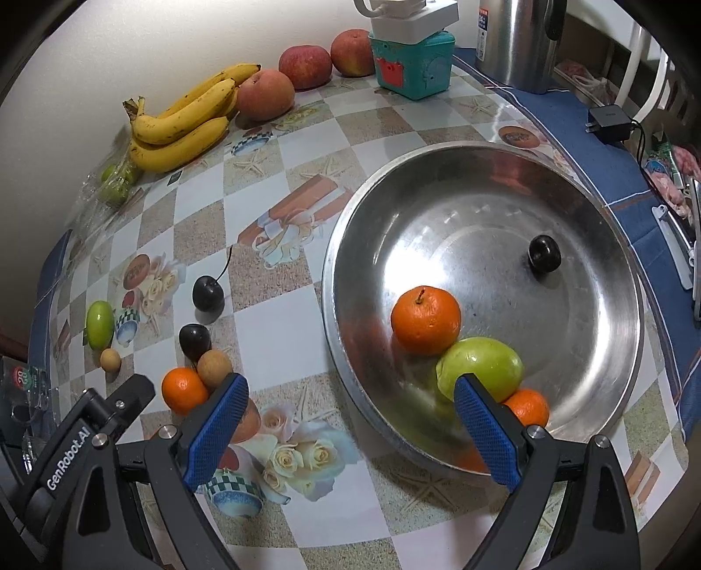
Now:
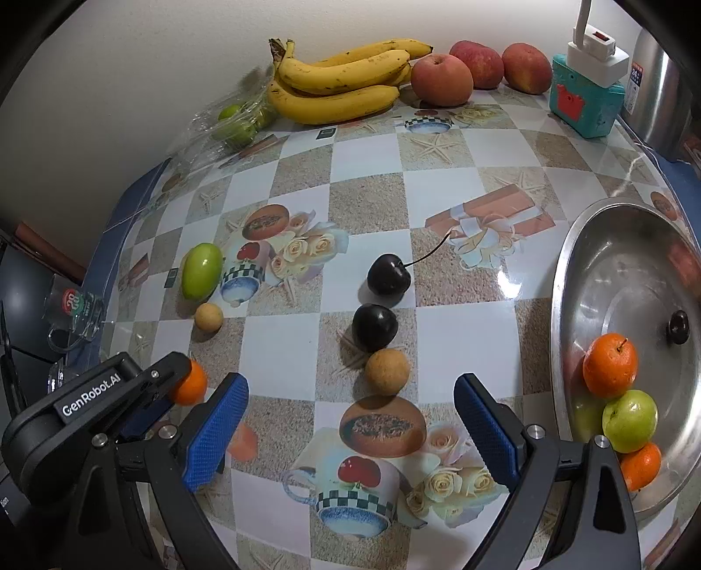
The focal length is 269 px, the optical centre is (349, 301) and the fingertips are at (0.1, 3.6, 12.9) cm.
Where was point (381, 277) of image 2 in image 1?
[199, 297]
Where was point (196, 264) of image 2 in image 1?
[93, 320]
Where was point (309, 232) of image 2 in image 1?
[162, 272]
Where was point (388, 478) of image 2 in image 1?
[244, 460]
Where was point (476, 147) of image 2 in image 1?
[288, 150]
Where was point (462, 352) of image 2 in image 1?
[274, 342]
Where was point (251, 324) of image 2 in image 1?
[137, 357]
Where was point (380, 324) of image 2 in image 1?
[195, 338]
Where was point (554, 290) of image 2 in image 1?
[326, 265]
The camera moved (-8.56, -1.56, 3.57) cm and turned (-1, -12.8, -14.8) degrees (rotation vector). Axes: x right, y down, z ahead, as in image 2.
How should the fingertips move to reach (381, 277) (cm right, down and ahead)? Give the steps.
Match in image 1: (199, 297)
Lens distortion: too large to triangulate
Depth by eye ≈ 16.2 cm
Right of the camera = (x - centre x) × depth / focal length = (381 - 349) × 16.2 / 269 = 1.9 cm
Down from the camera = (y - centre y) × depth / focal length = (277 - 301) × 16.2 / 269 = -1.4 cm
Offset = (right, down, depth) - fingertips = (1.9, -1.4, 16.2) - (0.1, 3.6, 12.9) = (1.8, -5.0, 3.3) cm
Between the fingers? no
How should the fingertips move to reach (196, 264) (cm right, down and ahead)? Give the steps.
Match in image 1: (93, 320)
Lens distortion: too large to triangulate
Depth by eye ≈ 20.3 cm
Right of the camera ≈ -13.1 cm
Down from the camera ≈ -3.2 cm
Offset = (right, down, depth) - fingertips = (-13.1, -3.2, 20.3) - (0.1, 3.6, 12.9) = (-13.2, -6.8, 7.4) cm
Between the fingers? no
